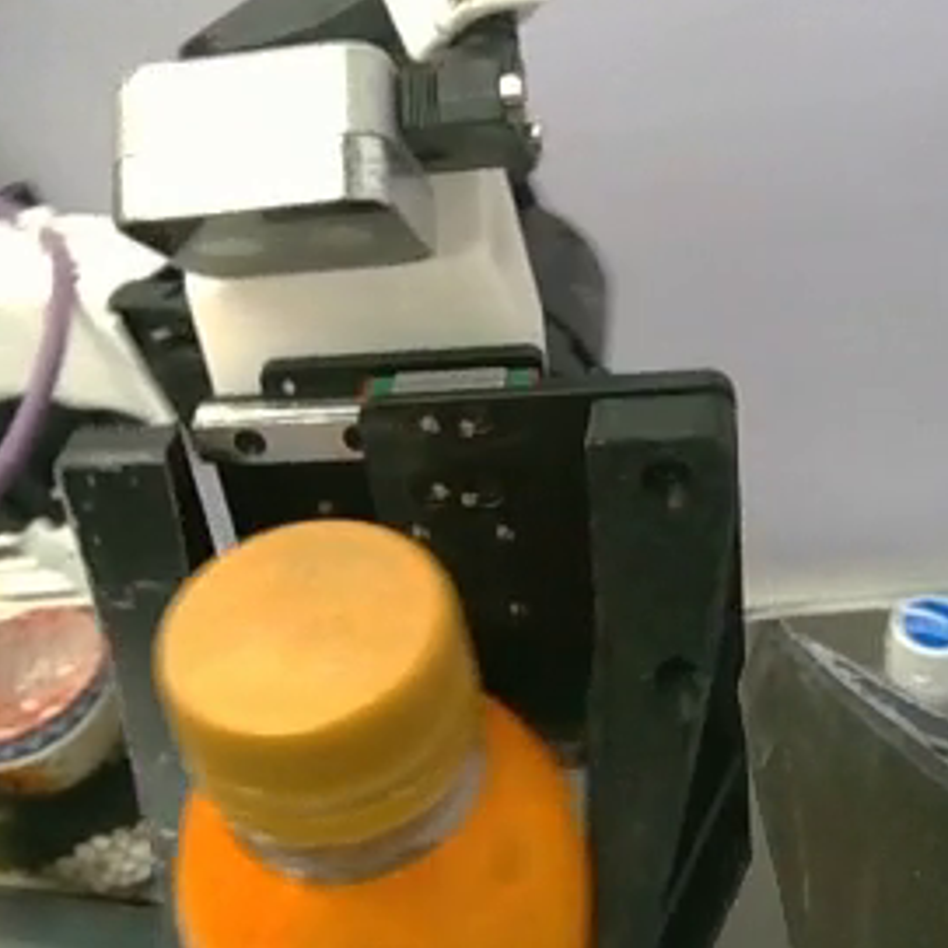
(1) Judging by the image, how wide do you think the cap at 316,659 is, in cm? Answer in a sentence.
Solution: The physical width of the cap at 316,659 comes out to 3.9 centimetres.
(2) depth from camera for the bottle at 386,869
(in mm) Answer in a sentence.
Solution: Along the camera's viewing axis, the bottle at 386,869 is 185 millimetres out.
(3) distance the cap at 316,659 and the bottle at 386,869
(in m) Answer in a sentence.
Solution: The bottle at 386,869 lies at a distance from the cap at 316,659 of about 0.033 metres.
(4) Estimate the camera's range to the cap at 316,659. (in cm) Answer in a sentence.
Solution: The cap at 316,659 appears at a camera distance of 17.5 centimetres.
